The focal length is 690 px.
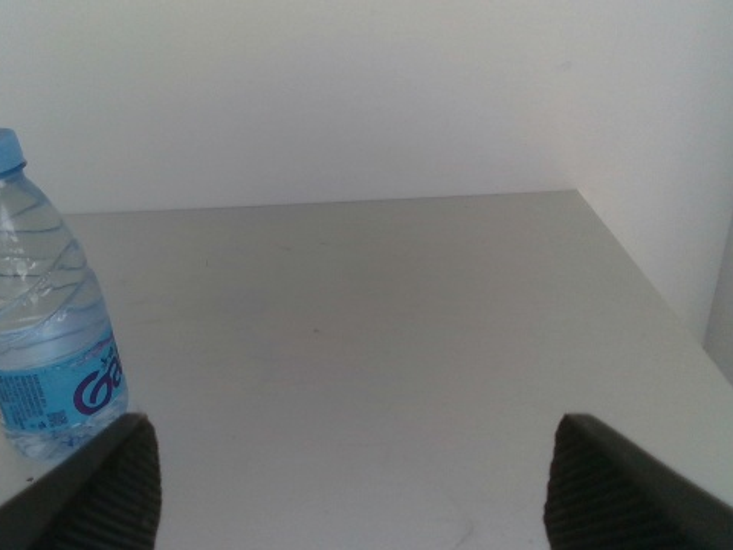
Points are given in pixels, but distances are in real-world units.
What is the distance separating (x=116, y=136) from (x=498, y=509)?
46.2 centimetres

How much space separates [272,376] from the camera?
16.30 inches

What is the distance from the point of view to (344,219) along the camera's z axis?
615 millimetres

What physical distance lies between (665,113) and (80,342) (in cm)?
53.2

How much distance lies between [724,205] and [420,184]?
28.9 cm

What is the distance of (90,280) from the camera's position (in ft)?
1.07

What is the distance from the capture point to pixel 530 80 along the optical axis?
60.5 cm

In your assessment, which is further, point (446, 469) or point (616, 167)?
point (616, 167)

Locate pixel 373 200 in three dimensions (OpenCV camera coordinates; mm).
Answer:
(6, -70, 654)

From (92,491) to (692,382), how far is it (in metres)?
0.40

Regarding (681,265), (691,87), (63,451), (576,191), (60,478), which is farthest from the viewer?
(681,265)

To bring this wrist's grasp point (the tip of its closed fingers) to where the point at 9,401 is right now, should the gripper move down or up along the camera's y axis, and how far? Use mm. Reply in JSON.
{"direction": "down", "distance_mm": 29}

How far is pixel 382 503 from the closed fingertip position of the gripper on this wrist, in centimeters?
22.3

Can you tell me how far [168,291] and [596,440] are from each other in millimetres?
438

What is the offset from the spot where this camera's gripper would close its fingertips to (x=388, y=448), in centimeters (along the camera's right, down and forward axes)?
(1.3, 5.9, 24.2)

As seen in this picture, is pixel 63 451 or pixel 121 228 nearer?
pixel 63 451

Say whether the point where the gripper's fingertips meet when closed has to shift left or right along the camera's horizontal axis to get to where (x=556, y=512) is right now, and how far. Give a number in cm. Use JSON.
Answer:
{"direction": "right", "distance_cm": 3.3}

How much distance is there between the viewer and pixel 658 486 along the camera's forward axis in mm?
92

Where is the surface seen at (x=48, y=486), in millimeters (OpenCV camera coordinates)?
(-41, 27, 86)

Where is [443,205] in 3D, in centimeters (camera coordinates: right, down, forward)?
(7.1, -6.4, 64.2)

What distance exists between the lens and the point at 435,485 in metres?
0.34

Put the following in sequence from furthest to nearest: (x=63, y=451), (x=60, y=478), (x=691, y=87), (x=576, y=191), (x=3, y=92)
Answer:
(x=576, y=191) > (x=691, y=87) > (x=3, y=92) > (x=63, y=451) > (x=60, y=478)

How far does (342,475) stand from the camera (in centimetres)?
34.3

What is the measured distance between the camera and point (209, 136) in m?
0.61

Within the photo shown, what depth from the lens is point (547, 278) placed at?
520 millimetres

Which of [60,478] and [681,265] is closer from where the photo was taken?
[60,478]

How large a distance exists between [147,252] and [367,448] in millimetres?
290
